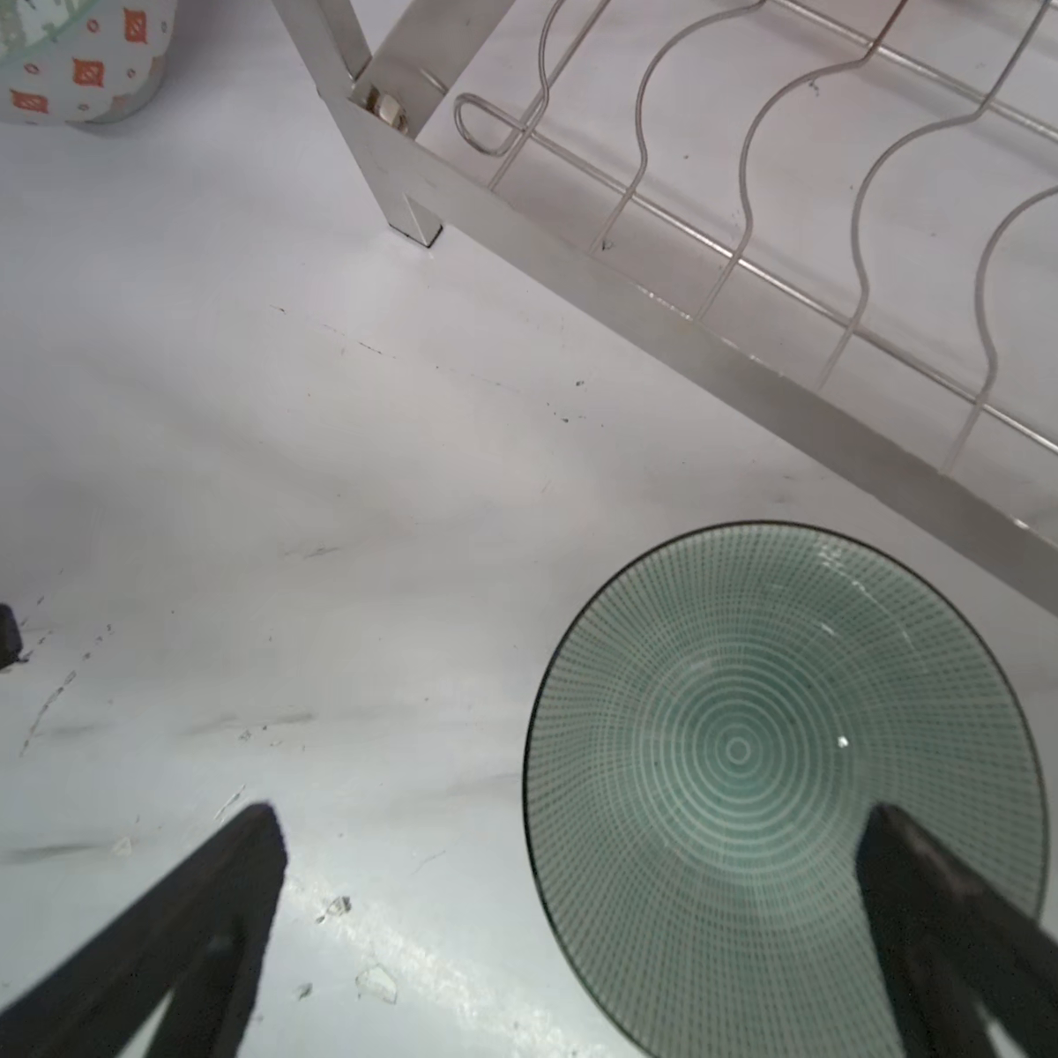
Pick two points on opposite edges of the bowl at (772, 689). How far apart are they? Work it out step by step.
Real size ≈ 11.5 cm
Edges: (523, 789), (1043, 789)
Size in the image = 1043 - 523 = 520 px
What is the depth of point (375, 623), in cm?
20.3
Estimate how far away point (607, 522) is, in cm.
20.3
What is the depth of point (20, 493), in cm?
22.2
